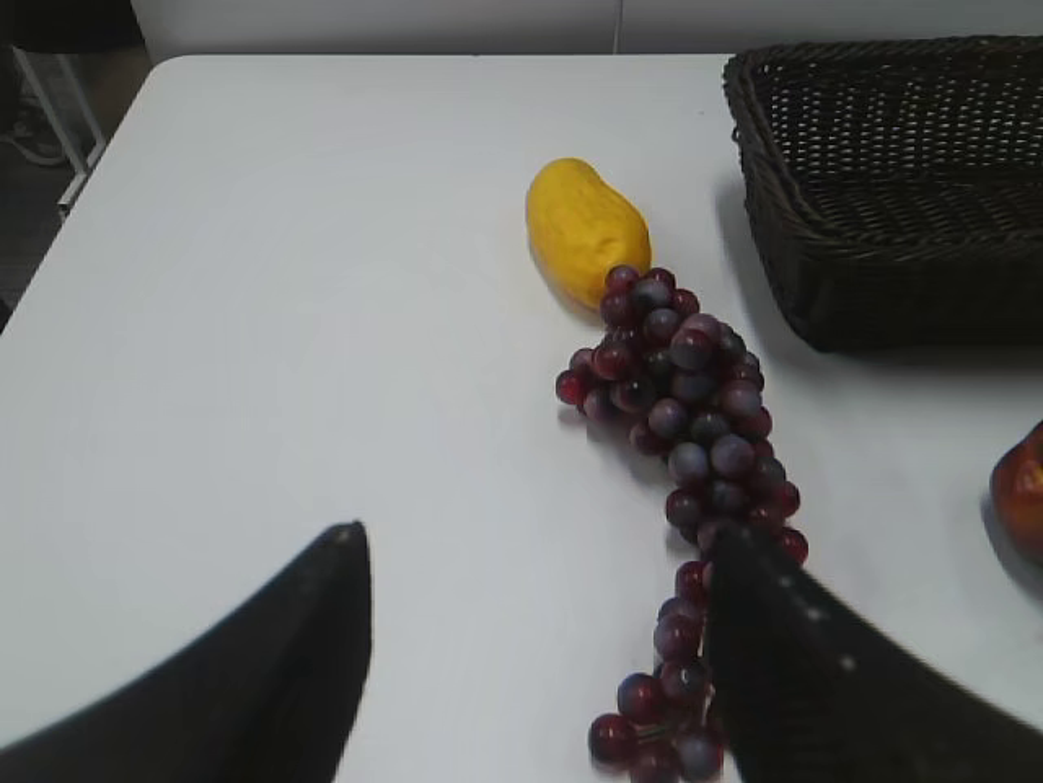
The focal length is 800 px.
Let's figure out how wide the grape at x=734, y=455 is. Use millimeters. Close to 17 millimeters.
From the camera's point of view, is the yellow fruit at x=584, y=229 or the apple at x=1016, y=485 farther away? The yellow fruit sits farther back.
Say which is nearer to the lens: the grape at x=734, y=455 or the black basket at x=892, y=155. It looks like the grape is nearer.
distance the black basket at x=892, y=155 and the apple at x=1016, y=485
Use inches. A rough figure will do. 10 inches or so.
